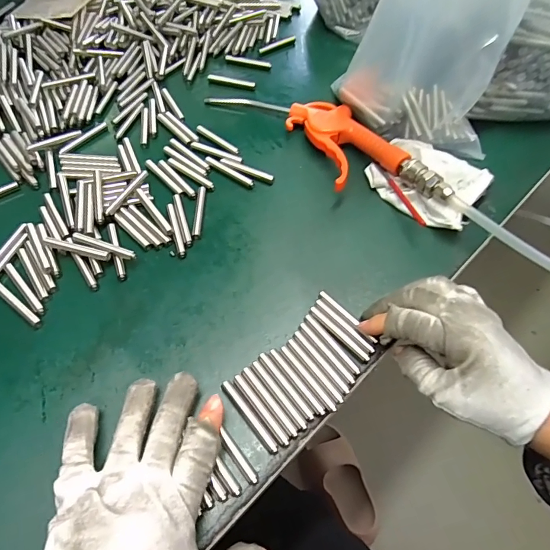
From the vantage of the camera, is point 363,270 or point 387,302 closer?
point 387,302

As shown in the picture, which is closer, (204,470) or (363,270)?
(204,470)

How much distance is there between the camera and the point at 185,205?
1.262ft

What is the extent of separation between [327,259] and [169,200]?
156 mm

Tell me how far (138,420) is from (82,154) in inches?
11.13

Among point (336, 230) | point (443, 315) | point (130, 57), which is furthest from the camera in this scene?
point (130, 57)

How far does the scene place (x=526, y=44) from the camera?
0.401 m

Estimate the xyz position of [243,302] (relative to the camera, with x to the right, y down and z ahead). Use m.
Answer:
(-0.025, 0.022, 0.335)

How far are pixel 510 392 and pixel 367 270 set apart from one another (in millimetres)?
143

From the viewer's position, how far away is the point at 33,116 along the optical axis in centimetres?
44.4

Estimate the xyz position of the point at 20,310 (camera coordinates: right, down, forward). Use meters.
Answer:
(-0.199, 0.028, 0.322)

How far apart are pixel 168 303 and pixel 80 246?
93mm

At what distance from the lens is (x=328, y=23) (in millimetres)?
554

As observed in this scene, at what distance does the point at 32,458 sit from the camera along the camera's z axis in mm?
274

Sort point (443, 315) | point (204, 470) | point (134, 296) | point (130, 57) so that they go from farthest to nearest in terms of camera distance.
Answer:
point (130, 57) > point (134, 296) > point (443, 315) > point (204, 470)

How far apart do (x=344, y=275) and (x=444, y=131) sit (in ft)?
0.664

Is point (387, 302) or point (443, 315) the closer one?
point (443, 315)

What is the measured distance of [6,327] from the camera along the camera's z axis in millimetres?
320

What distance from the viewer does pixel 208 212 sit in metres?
0.386

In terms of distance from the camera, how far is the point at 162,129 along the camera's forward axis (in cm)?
44.6

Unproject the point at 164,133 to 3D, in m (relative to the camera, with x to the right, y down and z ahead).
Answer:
(-0.118, -0.151, 0.442)

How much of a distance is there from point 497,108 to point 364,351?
319 mm

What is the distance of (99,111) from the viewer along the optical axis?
455mm
